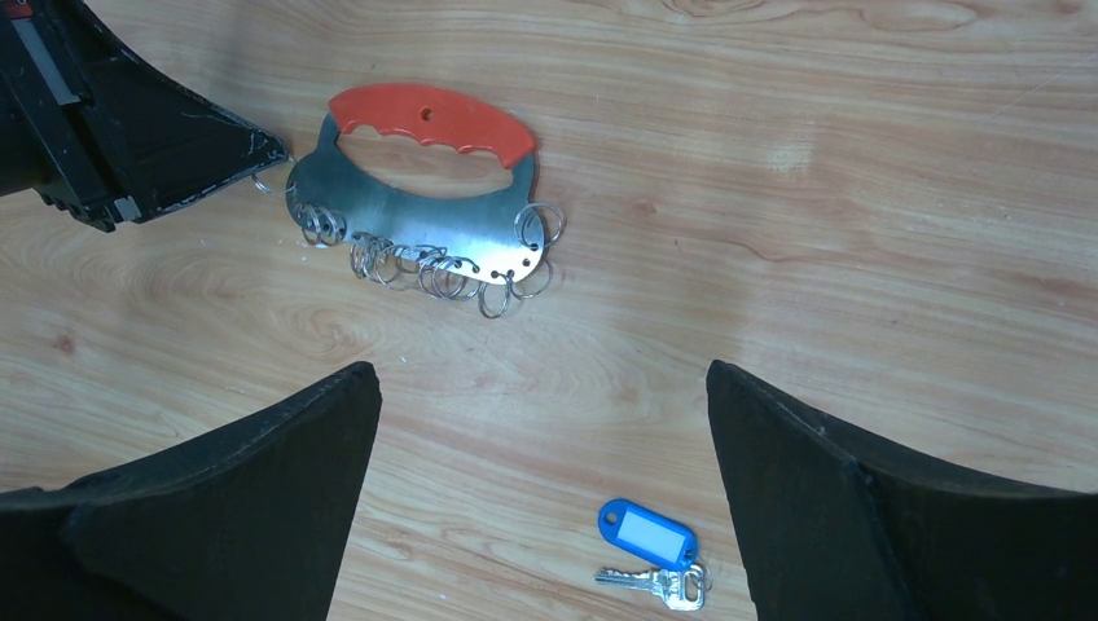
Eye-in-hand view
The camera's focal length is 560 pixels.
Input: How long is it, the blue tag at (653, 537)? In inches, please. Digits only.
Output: 1.9
